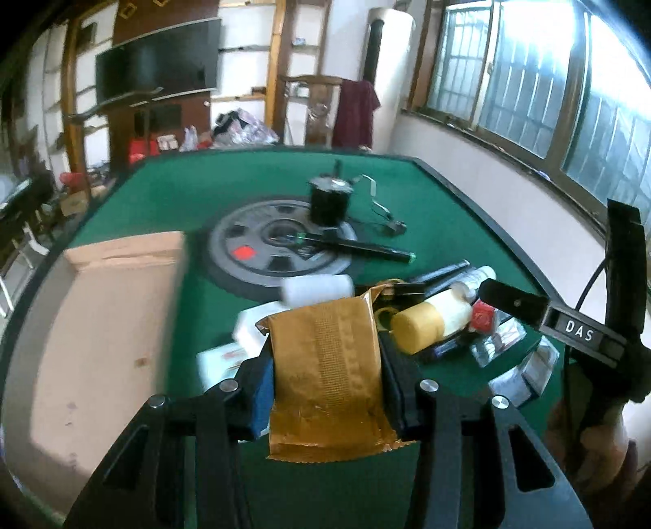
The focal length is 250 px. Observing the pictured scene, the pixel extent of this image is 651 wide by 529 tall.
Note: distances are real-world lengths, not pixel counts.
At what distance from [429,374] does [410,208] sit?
0.317 meters

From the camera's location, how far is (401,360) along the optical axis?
9.3 centimetres

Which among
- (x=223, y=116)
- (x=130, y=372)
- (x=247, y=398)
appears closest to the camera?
(x=247, y=398)

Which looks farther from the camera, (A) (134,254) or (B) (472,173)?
(B) (472,173)

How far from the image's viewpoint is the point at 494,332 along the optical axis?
7.73 inches

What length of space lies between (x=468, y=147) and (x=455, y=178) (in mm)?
218

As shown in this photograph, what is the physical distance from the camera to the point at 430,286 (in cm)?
26.2

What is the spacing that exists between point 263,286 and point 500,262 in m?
0.365

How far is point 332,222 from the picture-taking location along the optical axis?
339 millimetres

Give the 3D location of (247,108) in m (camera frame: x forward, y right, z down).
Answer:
(1.639, -0.648, -1.382)

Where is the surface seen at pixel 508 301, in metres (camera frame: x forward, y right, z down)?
(0.139, 0.124, 0.017)

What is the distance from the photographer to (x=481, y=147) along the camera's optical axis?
1.053 m

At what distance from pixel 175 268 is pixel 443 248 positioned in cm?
35.5

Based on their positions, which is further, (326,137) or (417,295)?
(326,137)

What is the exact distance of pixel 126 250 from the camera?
223mm

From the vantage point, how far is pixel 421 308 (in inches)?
8.30

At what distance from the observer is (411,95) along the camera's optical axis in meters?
1.500

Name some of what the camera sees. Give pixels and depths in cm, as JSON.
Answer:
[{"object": "cardboard box", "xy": [113, 318], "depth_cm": 18.3}, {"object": "black cup", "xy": [328, 202], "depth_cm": 31.7}, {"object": "green table", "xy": [195, 191], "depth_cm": 38.8}, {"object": "golden-brown foil packet", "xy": [326, 379], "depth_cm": 9.3}, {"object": "white bottle", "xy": [317, 287], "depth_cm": 21.7}, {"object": "yellow bottle", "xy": [431, 322], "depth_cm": 20.2}]
